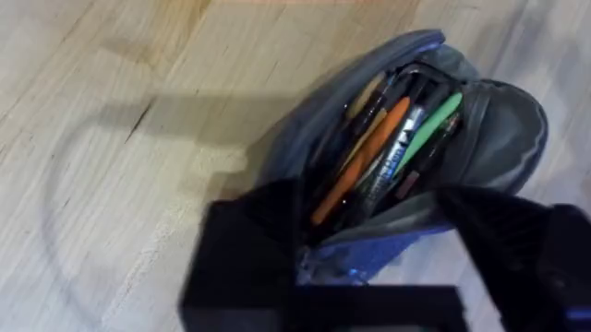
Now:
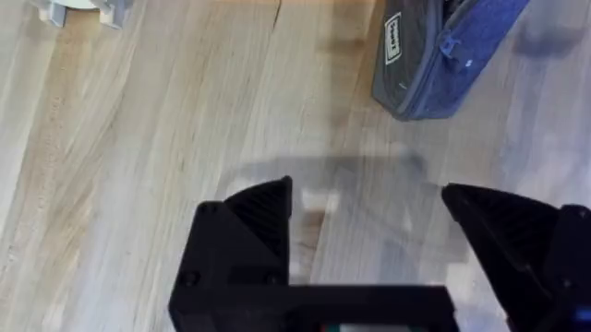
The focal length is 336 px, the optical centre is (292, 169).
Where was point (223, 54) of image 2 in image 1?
[35, 151]
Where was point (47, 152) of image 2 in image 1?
out of view
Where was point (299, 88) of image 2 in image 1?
[140, 235]
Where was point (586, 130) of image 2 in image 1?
out of view
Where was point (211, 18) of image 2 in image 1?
[31, 89]
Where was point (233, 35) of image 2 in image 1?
[61, 127]
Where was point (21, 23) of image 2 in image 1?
out of view
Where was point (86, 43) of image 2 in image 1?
out of view
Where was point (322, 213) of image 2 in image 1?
out of view
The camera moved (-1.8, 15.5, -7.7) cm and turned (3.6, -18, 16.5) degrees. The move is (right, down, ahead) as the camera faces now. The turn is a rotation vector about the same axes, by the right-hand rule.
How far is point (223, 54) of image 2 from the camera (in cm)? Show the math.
Match in image 1: (35, 151)
Lens distortion: small
Corrected for the turn = (35, 151) rotated by (-3.6, 18, -16.5) degrees = (179, 222)
Parallax in y = 222 - 54 = 168 px
Pixels from centre = 222 - 169 = 53 px
Depth = (focal length × move down - pixels from centre × move ahead) / parallax = (336 × 15.5 - 53 × (-7.7)) / 168 = (5208 - (-408.1)) / 168 = 5616.1 / 168 = 33.4 cm
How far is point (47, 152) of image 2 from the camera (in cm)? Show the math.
Match in image 1: out of view, so can't triangulate
Depth ≈ 34.8 cm
